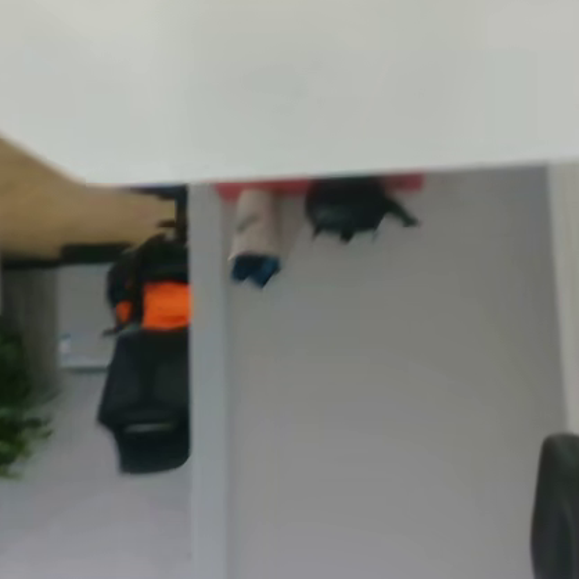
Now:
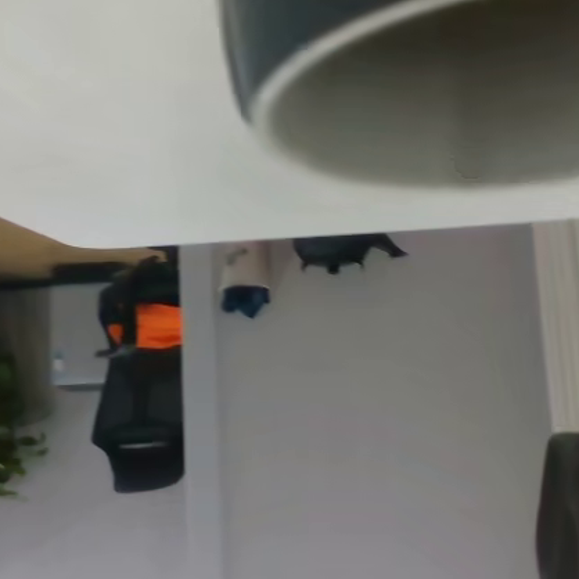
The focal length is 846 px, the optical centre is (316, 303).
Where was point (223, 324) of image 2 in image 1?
[233, 295]
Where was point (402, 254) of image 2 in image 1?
[415, 223]
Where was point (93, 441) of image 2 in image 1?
[99, 421]
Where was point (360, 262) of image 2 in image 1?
[374, 230]
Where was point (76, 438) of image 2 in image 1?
[82, 420]
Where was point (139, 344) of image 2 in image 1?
[146, 323]
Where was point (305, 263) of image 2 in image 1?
[317, 229]
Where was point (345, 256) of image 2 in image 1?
[359, 224]
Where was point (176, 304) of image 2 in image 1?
[185, 281]
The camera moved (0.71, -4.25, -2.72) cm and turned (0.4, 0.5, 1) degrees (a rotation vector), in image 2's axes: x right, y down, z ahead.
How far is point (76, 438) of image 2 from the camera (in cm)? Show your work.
In image 1: (82, 420)
Lens distortion: small
Without the rotation = (82, 420) rotated by (-0.4, -0.5, -1) degrees = (76, 430)
Shift in y = 430 - 438 = -8 px, too small to triangulate
Depth by eye ~ 489.7 cm
